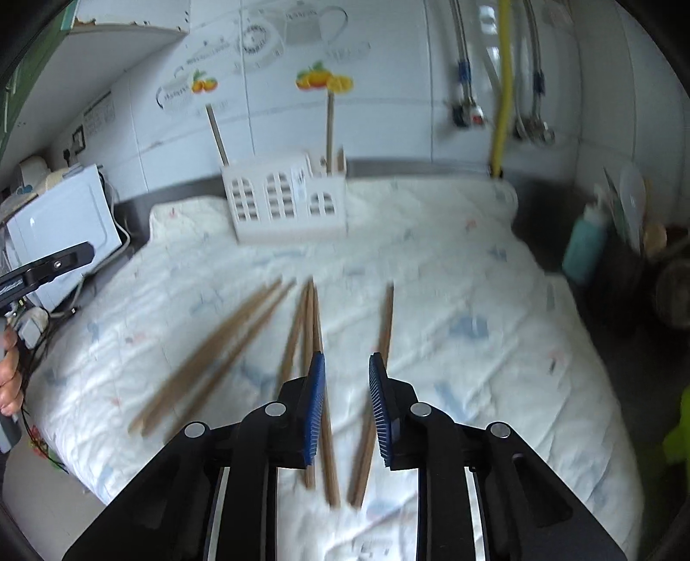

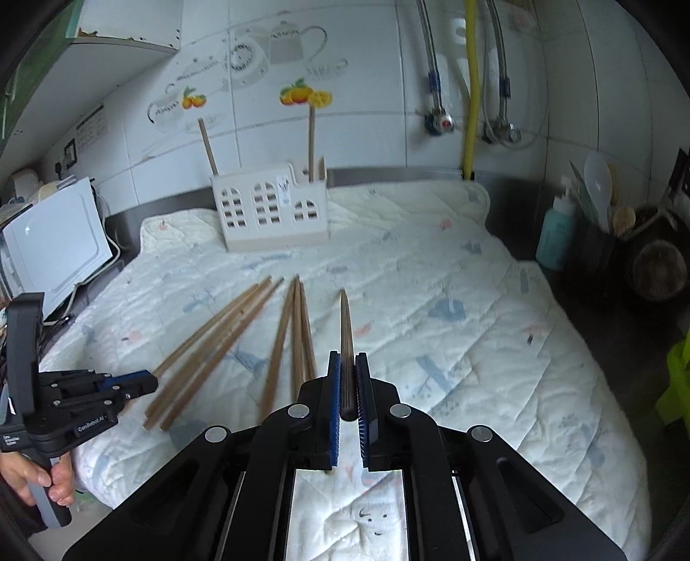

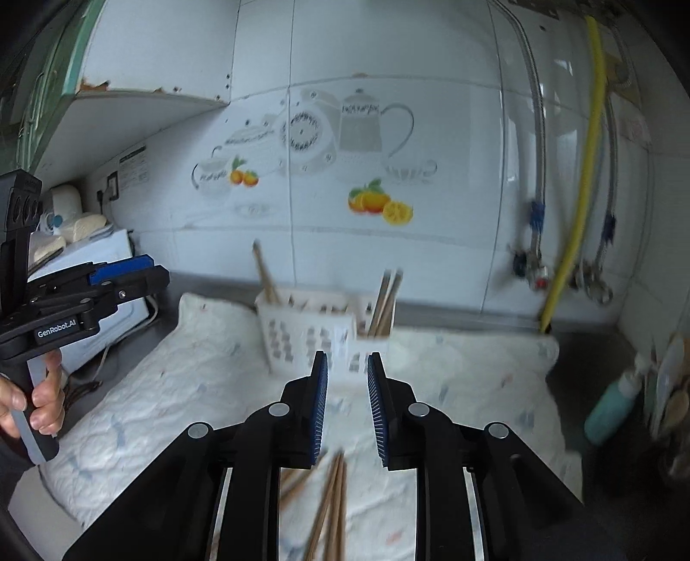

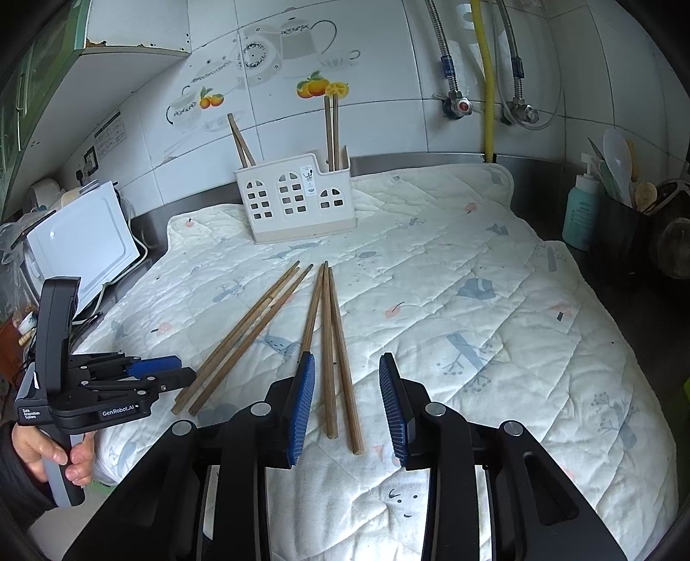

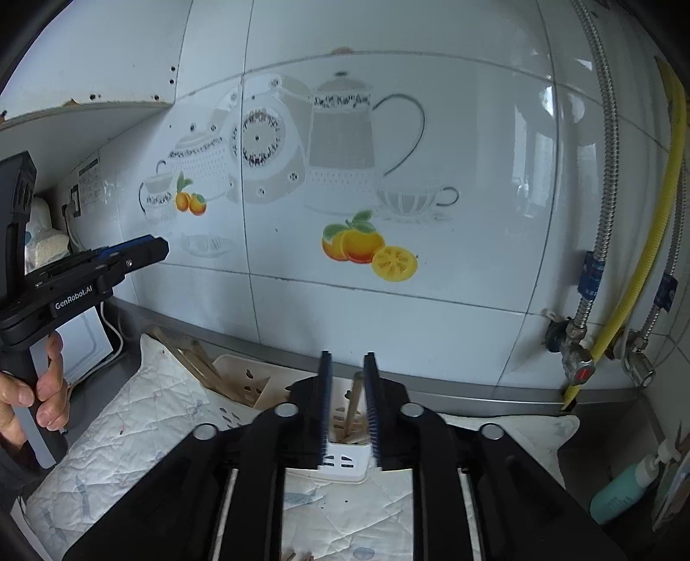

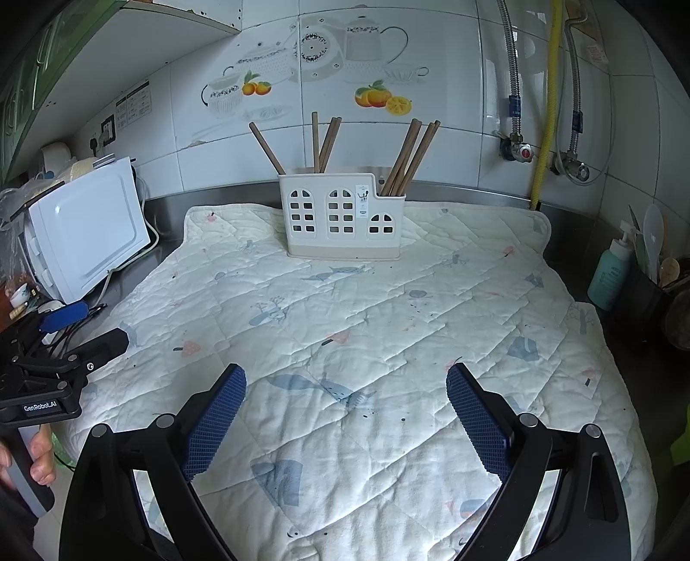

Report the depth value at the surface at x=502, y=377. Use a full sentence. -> In camera coordinates, the surface at x=502, y=377 has a depth of 22.2 centimetres.
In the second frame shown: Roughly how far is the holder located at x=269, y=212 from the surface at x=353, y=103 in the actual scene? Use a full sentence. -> A straight line from the holder located at x=269, y=212 to the surface at x=353, y=103 would be 25.5 centimetres long.
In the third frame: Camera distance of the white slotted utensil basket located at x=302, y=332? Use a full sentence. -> The camera sees the white slotted utensil basket located at x=302, y=332 at a depth of 36.0 centimetres.
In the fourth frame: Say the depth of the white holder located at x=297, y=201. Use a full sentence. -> From the lens, the white holder located at x=297, y=201 is about 41.2 centimetres away.
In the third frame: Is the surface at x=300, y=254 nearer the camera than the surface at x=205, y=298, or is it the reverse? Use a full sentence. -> Between the surface at x=300, y=254 and the surface at x=205, y=298, the one closer to the camera is the surface at x=300, y=254.
